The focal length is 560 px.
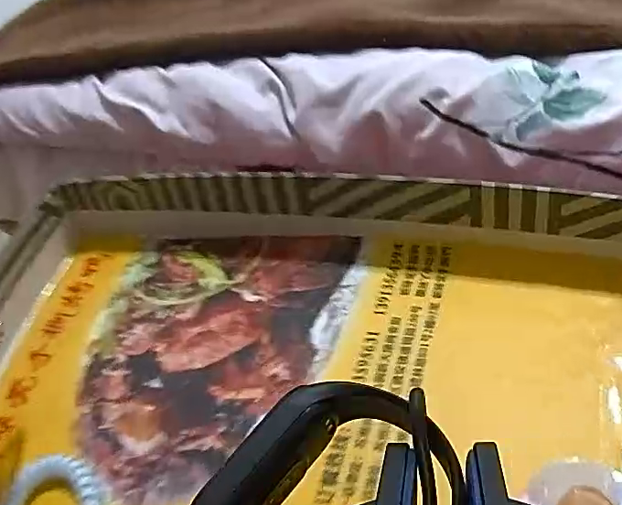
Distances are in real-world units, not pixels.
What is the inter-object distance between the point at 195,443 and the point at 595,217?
0.544 feet

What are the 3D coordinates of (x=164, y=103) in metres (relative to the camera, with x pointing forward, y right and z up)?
(0.528, -0.148, 0.146)

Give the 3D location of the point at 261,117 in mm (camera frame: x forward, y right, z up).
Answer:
(491, -47, 119)

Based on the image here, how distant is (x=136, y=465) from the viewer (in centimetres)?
18.7

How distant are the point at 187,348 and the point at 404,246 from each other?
9.6cm

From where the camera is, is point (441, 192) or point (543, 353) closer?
point (543, 353)

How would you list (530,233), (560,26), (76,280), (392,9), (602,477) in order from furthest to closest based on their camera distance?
(392,9), (560,26), (76,280), (530,233), (602,477)

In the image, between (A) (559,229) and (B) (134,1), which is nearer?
(A) (559,229)

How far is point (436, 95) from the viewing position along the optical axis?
42.6 centimetres

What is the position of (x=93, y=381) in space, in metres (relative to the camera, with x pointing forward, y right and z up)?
(0.221, -0.094, -0.051)

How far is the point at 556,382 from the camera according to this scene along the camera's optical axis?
169 mm

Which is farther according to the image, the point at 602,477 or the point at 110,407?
the point at 110,407

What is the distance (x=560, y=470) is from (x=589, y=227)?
0.104 metres

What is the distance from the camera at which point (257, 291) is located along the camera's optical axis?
9.16 inches

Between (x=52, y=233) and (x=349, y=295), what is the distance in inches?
6.77

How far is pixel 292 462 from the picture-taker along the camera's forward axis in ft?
0.392

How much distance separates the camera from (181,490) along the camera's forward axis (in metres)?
0.176

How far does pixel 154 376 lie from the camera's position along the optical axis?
214mm

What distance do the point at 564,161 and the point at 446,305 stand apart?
246 mm

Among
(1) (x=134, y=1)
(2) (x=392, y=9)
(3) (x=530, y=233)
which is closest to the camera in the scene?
(3) (x=530, y=233)

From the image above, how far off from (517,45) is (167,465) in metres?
0.433

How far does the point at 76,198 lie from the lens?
28.6 centimetres

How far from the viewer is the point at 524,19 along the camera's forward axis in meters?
0.472
